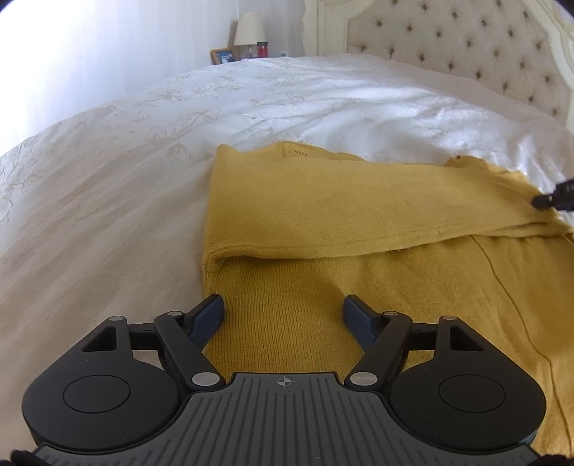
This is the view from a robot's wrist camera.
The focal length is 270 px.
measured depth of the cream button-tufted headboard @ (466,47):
84cm
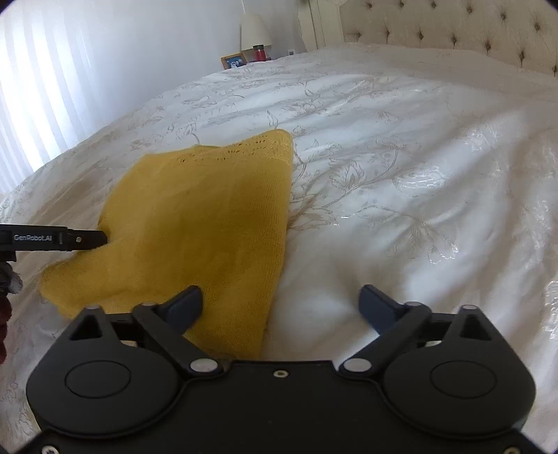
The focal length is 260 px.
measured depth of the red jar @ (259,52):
123cm
